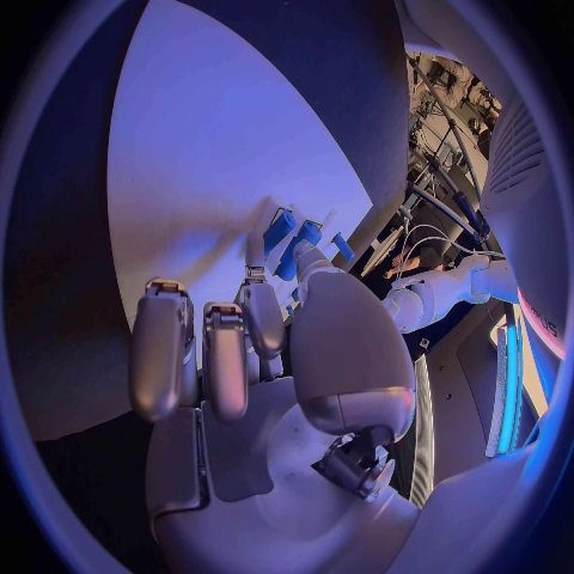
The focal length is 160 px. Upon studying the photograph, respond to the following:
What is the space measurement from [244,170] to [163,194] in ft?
0.18

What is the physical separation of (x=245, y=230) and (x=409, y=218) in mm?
1412

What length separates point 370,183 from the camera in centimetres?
23.4

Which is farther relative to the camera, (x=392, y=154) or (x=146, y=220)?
(x=392, y=154)

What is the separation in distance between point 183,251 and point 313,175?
0.423ft

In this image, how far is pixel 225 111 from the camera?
0.208ft

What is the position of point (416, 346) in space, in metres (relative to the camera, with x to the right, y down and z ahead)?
(2.580, 0.932, 2.364)

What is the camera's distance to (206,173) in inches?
3.21

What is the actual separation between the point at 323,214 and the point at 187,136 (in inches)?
6.96

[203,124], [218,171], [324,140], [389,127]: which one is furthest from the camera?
[389,127]

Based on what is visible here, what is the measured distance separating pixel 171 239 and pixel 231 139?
2.59 inches

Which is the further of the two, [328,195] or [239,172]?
[328,195]

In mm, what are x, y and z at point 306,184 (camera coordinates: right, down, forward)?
(24, -79, 144)

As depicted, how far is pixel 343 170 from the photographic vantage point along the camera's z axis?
0.16m

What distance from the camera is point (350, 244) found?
411 millimetres

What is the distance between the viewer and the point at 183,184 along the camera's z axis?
76mm

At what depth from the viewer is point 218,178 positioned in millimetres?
89

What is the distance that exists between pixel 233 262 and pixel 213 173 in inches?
3.19

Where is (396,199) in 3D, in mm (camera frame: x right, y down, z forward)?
(375, -229, 421)

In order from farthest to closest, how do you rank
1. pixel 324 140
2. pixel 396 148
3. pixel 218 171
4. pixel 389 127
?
pixel 396 148
pixel 389 127
pixel 324 140
pixel 218 171

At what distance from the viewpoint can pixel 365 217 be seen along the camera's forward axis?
1.091ft

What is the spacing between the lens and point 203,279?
5.61 inches

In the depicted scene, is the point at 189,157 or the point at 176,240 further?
the point at 176,240
